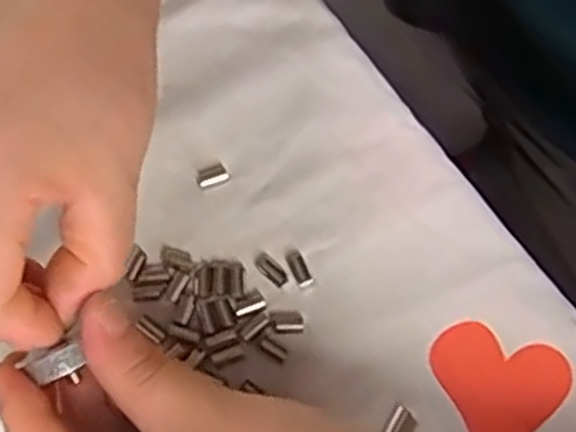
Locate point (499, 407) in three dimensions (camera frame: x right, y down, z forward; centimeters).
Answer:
(7.0, 6.3, 28.1)

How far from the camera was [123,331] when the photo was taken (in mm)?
229

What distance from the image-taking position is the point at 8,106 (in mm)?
193

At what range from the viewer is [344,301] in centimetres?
28.7

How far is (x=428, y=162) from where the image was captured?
30.4cm

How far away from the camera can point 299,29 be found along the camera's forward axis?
315mm

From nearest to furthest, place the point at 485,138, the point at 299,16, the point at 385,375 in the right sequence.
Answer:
the point at 385,375
the point at 299,16
the point at 485,138

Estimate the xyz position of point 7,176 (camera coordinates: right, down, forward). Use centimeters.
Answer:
(-6.7, -0.9, 18.8)

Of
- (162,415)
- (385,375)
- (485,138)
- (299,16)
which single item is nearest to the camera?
(162,415)

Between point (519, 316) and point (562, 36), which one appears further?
point (562, 36)

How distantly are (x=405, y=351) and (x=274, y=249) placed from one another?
0.185 feet

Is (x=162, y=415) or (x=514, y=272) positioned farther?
(x=514, y=272)

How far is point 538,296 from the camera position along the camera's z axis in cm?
29.2

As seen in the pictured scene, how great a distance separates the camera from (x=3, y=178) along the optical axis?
18.8 centimetres

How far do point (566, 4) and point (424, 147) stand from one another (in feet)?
0.23

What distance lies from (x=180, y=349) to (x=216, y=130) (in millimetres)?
82

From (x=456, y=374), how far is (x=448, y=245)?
1.73 inches

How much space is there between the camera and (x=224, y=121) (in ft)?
1.00

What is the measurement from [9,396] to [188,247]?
90 mm

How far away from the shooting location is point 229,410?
0.22 metres

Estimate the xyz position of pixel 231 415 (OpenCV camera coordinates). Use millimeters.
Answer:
(-16, 54, 222)

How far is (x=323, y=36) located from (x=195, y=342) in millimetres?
127
